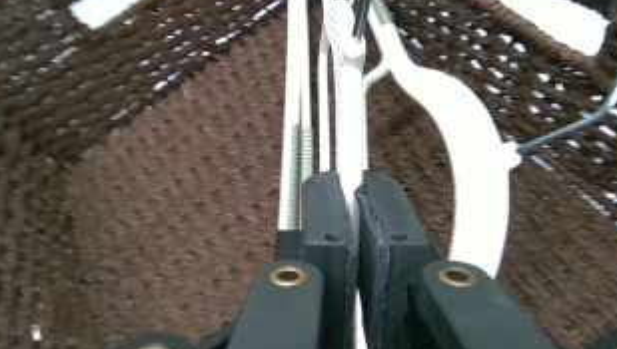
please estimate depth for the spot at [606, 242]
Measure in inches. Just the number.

7.7

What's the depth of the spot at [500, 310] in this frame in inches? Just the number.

2.5

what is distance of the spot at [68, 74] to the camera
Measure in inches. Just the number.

11.2

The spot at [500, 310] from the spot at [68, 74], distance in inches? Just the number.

11.9

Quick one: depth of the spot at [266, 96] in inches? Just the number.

11.7

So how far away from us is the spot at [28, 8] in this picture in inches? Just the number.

9.8

